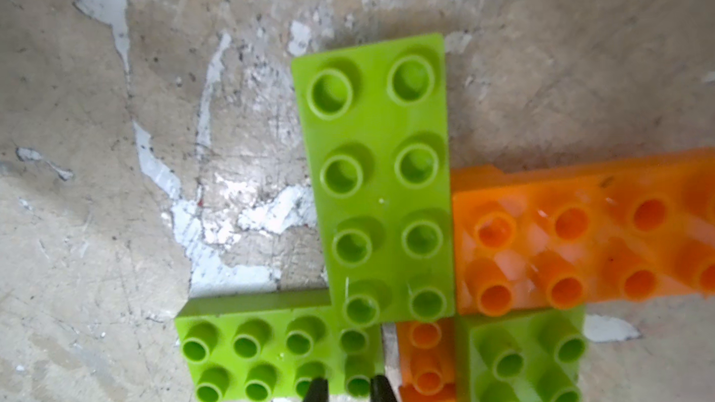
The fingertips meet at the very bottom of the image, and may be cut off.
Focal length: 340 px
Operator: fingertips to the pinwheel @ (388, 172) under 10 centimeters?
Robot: yep
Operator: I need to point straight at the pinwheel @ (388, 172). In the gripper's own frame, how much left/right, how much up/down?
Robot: 0.9 centimeters to the right, 5.9 centimeters up
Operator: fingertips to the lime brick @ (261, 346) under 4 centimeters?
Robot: yep
